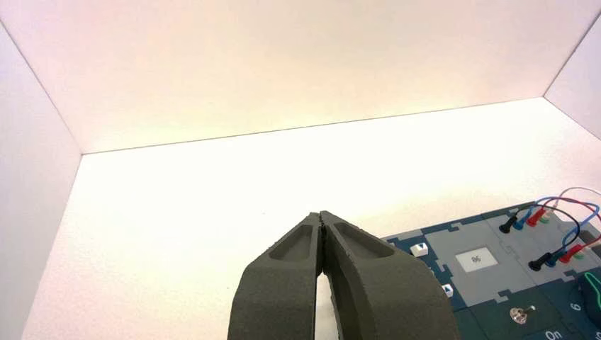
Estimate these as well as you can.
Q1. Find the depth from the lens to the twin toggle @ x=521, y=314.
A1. about 35.0 centimeters

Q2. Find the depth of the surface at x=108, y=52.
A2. about 49.5 centimeters

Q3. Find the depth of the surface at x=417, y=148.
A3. about 66.3 centimeters

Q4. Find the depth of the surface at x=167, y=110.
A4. about 59.1 centimeters

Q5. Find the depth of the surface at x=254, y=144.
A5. about 65.7 centimeters

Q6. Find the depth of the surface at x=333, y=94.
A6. about 65.1 centimeters

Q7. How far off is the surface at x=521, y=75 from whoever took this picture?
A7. about 73.5 centimeters

